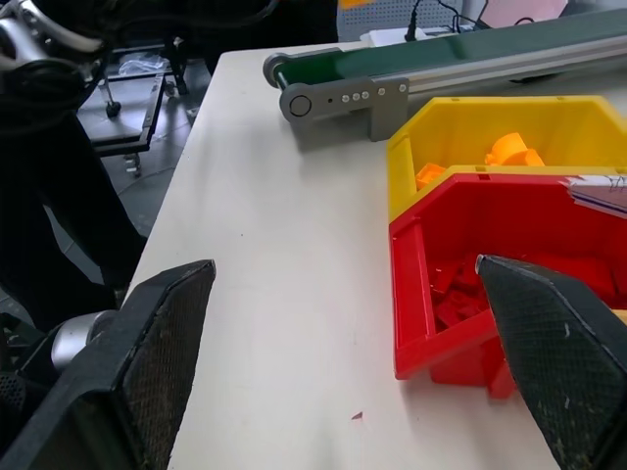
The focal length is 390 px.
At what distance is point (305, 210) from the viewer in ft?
1.171

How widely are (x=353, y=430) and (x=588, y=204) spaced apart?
196 millimetres

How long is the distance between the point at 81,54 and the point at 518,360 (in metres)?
0.377

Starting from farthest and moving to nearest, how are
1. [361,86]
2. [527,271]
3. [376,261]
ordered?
[361,86] → [376,261] → [527,271]

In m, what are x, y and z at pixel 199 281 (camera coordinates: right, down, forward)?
(-0.025, 0.011, 0.088)

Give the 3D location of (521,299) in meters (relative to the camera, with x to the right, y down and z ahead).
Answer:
(0.045, 0.014, 0.082)

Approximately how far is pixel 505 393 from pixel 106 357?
205 millimetres

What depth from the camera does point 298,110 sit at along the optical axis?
0.392 meters

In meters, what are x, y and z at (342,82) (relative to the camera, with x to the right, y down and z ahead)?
(0.032, -0.155, 0.390)

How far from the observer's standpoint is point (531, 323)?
0.079m

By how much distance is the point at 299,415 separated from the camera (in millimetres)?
224

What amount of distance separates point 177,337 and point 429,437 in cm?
18.7

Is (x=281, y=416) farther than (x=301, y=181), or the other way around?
(x=301, y=181)

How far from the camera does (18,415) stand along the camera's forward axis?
31.8 cm

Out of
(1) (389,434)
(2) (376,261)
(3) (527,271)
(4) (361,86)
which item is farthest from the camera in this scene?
(4) (361,86)

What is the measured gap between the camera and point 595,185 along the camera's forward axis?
227 millimetres

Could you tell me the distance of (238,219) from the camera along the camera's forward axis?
0.355 metres

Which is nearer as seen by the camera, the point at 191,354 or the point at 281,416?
the point at 191,354

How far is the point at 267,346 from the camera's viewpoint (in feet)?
0.843

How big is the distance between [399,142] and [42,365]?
0.409m

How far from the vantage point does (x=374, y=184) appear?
374 millimetres

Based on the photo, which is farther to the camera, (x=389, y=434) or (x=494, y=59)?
(x=494, y=59)

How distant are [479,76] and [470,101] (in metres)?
0.130
